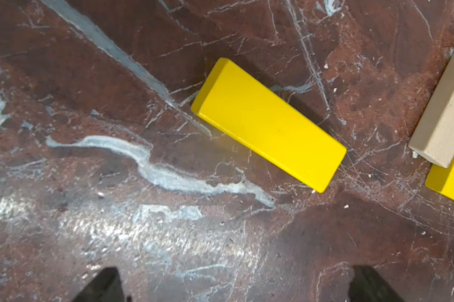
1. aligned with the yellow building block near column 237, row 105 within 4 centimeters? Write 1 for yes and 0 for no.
1
